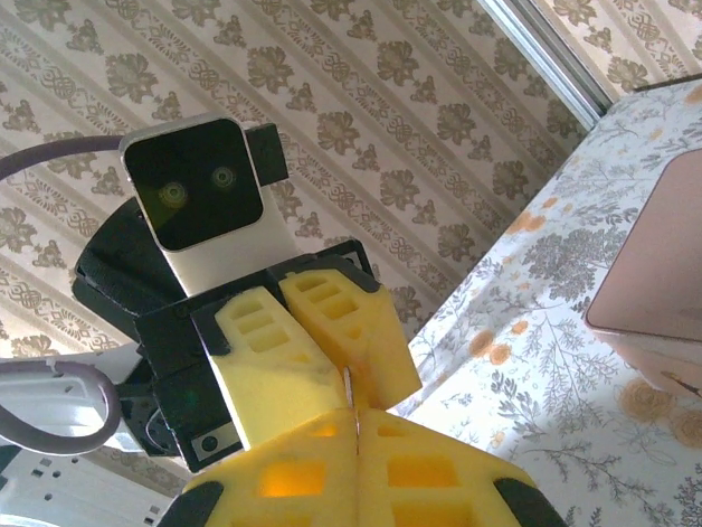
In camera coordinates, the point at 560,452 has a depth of 366mm.
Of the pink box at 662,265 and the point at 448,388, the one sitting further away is the point at 448,388.
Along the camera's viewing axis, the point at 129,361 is 302mm out.
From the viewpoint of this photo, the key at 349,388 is 101mm away.
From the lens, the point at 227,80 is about 642mm away.
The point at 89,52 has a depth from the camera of 605mm.
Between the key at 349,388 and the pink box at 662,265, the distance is 299mm.
